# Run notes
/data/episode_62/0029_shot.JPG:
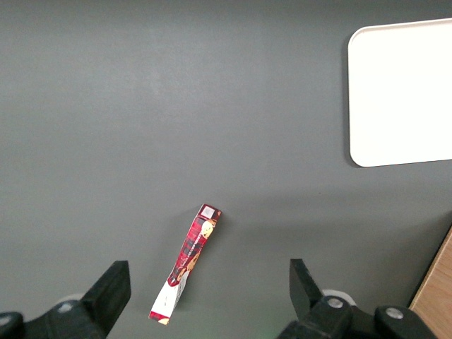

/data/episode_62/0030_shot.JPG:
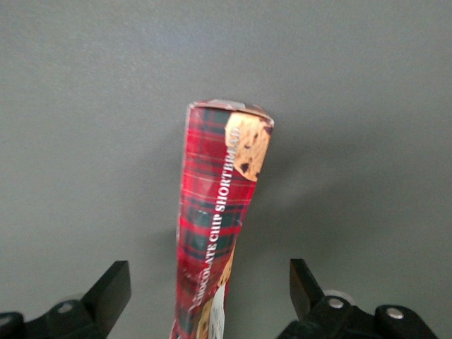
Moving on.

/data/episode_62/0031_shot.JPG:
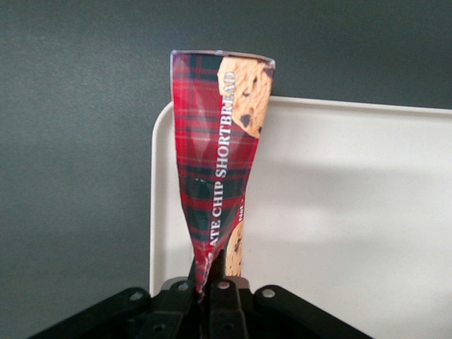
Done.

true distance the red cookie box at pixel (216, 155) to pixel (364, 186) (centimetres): 15.8
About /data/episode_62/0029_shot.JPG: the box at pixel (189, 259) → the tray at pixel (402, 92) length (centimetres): 53.9
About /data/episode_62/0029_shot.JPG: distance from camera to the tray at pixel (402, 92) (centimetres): 54.4
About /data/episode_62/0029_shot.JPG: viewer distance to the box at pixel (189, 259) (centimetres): 53.3
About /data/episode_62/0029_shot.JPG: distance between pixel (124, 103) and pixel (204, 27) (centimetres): 21.7
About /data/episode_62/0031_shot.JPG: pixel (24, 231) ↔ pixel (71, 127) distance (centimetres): 8.9
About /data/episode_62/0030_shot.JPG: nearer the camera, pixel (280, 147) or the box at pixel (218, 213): box at pixel (218, 213)
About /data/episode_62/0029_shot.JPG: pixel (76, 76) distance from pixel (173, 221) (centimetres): 35.0
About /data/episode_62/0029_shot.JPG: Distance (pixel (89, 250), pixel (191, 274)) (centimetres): 23.2
